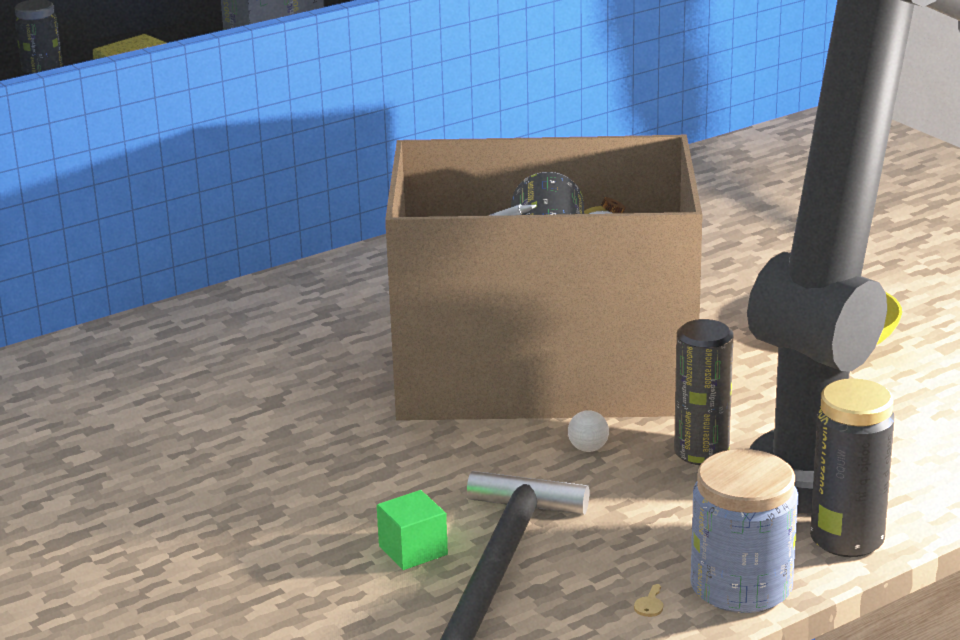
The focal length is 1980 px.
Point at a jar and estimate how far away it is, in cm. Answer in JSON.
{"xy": [852, 467], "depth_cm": 169.9}
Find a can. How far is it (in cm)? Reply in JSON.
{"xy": [703, 389], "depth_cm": 184.8}
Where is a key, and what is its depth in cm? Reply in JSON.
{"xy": [649, 603], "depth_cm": 168.9}
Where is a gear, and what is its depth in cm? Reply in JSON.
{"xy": [613, 205], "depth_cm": 203.1}
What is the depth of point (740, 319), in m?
2.156
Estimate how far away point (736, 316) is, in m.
2.163
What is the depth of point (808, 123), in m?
2.654
